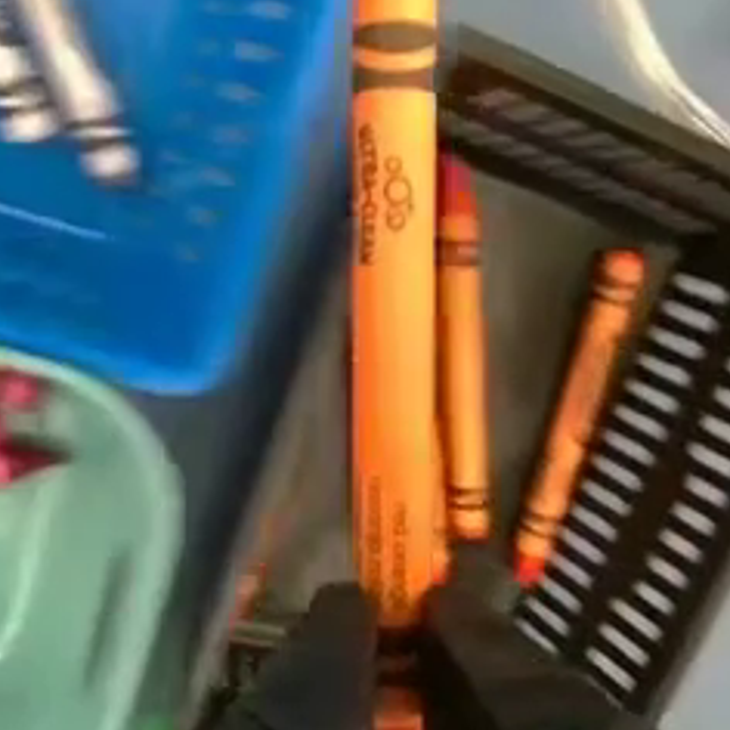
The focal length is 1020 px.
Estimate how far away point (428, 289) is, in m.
0.10
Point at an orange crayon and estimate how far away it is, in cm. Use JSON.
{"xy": [623, 270], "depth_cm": 23.5}
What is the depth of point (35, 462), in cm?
21.4
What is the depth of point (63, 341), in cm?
15.9
